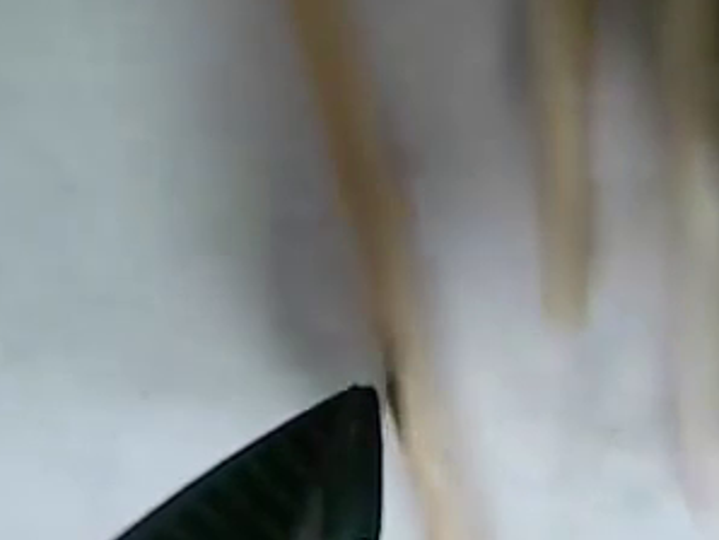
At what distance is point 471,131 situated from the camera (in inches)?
4.54

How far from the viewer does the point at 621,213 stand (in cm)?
11.8

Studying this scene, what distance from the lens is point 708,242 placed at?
0.119 m

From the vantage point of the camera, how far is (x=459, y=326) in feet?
0.410

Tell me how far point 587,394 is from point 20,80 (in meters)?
0.072

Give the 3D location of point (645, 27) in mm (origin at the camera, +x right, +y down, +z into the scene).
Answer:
(29, -25, 109)

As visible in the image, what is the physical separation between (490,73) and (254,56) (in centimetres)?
2.4

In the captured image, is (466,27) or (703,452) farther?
(703,452)

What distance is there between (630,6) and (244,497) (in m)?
0.063

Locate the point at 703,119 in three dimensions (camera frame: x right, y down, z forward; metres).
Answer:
(0.036, -0.016, 0.113)

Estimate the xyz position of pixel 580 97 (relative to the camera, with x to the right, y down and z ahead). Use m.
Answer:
(0.023, -0.018, 0.112)

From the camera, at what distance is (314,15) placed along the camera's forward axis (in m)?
0.111

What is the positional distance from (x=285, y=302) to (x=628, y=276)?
0.128 feet

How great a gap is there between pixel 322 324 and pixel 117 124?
0.103ft

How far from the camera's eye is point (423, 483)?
135mm

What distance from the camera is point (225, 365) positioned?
0.128 metres

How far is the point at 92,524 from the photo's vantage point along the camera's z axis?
0.455ft

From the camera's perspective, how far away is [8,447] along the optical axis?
0.440 ft
